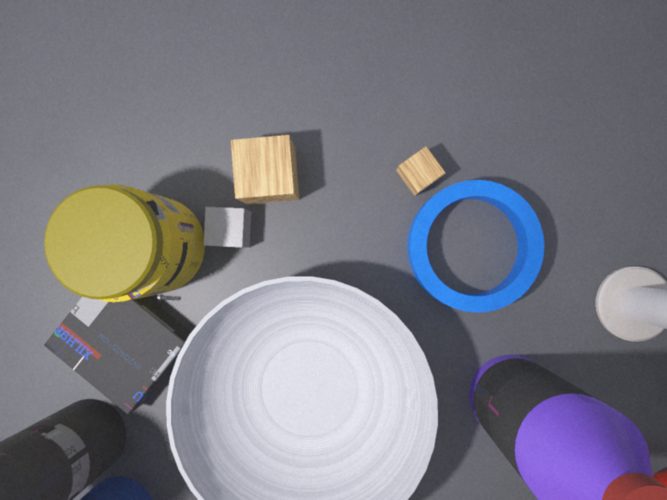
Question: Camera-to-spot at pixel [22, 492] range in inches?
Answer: 11.5

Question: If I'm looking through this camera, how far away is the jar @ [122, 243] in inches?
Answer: 12.5

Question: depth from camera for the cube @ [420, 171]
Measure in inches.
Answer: 15.3

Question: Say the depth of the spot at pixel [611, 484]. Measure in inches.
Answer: 9.0

